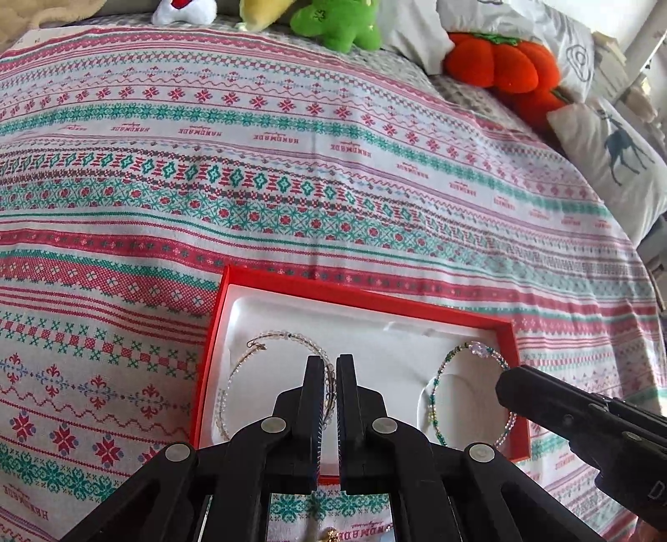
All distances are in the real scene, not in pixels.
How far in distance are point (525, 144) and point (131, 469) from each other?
576 millimetres

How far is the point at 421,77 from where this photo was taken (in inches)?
20.34

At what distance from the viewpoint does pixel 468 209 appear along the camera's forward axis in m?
0.321

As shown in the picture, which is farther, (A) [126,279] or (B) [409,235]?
(B) [409,235]

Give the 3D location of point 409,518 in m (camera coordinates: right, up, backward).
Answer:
(0.015, -0.048, -0.047)

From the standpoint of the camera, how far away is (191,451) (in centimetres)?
6.6

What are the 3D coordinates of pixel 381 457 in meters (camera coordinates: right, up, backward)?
(0.013, -0.048, -0.072)

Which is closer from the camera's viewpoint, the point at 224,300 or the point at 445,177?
the point at 224,300

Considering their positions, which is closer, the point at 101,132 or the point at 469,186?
the point at 101,132

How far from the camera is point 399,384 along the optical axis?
0.528 feet

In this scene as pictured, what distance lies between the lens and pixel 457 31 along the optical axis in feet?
1.852

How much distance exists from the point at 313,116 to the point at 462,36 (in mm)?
640

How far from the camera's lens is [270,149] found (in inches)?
10.00

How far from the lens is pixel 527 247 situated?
334 millimetres

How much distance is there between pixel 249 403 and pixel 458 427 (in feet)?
0.392

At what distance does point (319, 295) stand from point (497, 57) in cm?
75.3

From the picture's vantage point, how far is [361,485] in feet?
0.216
